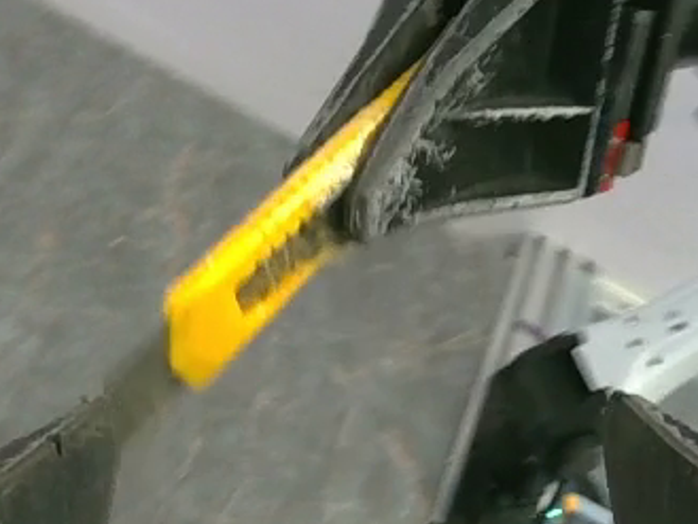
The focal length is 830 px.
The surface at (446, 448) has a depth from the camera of 26.4 inches.
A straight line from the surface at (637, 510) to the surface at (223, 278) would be 3.3 inches long.
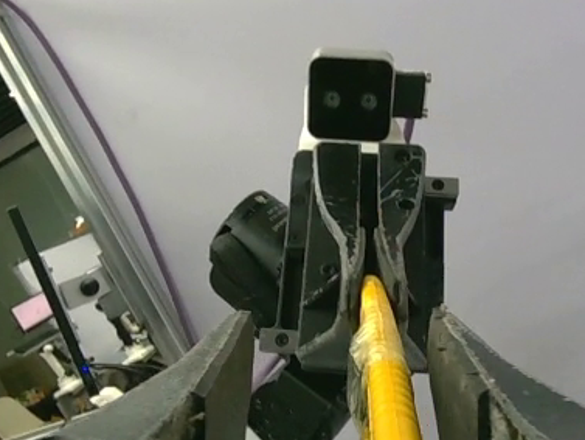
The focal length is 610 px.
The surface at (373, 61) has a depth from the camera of 11.5 inches.
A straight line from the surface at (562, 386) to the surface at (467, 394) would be 26.1 inches long.
